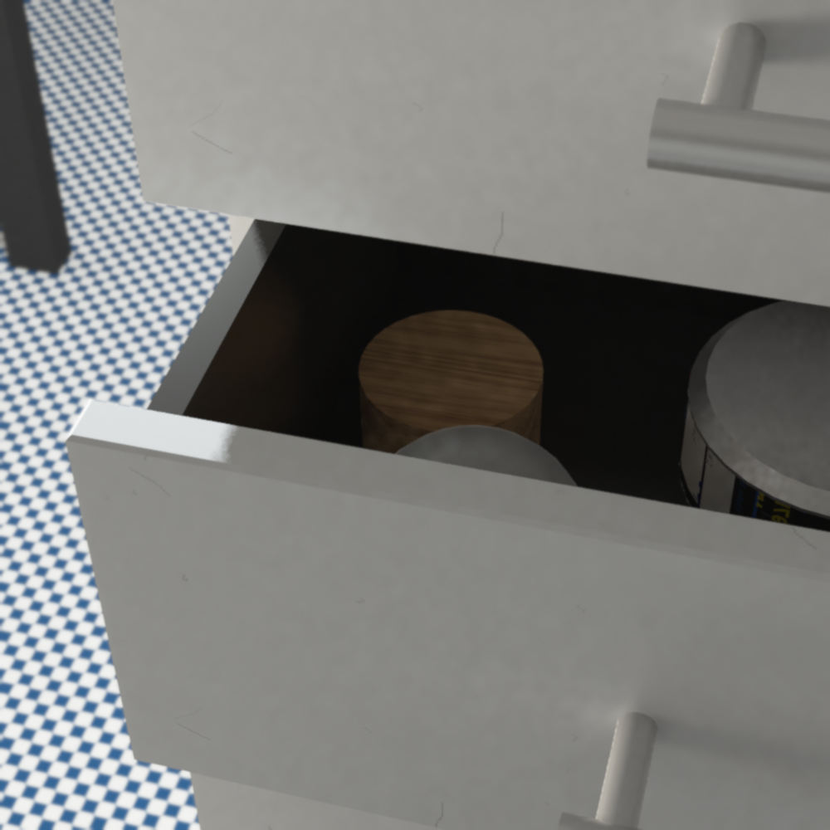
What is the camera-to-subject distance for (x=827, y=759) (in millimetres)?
324

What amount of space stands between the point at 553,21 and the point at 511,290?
0.752 ft

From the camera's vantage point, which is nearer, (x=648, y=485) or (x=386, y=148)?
(x=386, y=148)

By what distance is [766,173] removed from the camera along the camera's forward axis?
0.255 m

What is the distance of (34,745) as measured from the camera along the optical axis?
1.973 meters

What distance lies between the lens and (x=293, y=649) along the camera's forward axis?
34.6 centimetres

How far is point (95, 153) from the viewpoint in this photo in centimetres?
287.1

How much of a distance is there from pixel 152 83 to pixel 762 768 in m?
0.178

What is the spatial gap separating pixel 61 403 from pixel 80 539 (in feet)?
0.898

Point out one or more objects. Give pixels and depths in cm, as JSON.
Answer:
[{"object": "cylinder", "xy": [448, 378], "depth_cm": 44.5}]

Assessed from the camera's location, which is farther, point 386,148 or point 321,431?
point 321,431

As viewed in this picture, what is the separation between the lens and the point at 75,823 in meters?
1.894

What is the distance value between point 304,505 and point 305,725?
6.9 centimetres

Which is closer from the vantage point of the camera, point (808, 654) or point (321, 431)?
point (808, 654)

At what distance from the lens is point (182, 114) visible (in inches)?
12.66

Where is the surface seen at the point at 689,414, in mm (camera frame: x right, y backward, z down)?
(70, -431, 0)

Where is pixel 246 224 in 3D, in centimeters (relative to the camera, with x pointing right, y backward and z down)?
(-4.7, -47.4, -5.4)

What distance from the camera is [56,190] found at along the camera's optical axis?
8.417ft
